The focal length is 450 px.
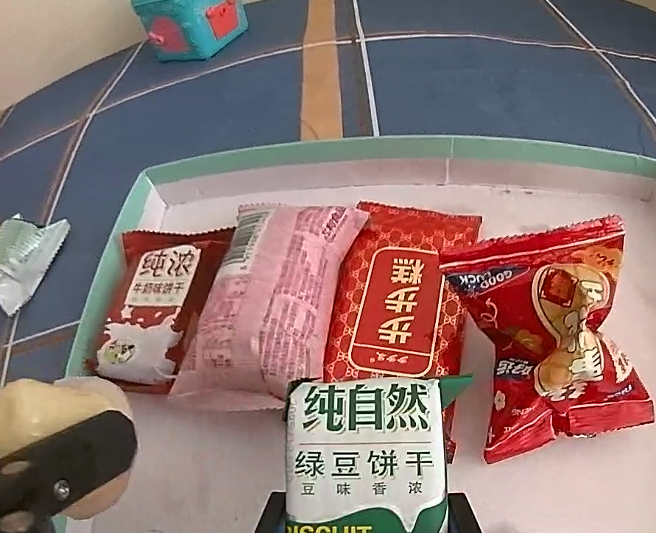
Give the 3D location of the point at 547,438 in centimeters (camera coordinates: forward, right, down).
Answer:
(14.0, 7.9, 5.9)

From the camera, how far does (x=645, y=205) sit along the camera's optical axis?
0.21 m

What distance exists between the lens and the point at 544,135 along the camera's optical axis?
9.97 inches

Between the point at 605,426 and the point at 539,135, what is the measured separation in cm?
18.6

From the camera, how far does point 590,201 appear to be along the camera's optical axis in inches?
8.52

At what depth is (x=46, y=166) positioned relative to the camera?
0.34 m

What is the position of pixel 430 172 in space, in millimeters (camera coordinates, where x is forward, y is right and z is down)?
(232, 52, -51)

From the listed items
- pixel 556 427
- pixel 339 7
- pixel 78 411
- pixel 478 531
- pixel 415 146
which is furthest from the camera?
pixel 339 7

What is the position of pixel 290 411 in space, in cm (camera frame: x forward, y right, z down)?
(11.4, -1.0, 3.8)

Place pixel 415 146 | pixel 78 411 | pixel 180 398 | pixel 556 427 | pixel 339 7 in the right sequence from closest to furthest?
pixel 78 411
pixel 556 427
pixel 180 398
pixel 415 146
pixel 339 7

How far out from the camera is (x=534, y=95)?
278 mm

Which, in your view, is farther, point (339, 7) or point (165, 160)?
point (339, 7)

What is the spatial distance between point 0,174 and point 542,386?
0.48 meters

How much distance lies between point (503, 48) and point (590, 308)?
0.28m

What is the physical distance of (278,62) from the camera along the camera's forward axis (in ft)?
1.12

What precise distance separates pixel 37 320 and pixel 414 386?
239mm

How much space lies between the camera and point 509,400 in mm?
137

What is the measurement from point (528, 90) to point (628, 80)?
0.11 m

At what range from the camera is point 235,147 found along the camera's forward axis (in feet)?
0.93

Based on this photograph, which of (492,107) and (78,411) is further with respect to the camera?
(492,107)

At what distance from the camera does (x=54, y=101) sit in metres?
0.43

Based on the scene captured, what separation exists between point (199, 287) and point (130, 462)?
0.09 m
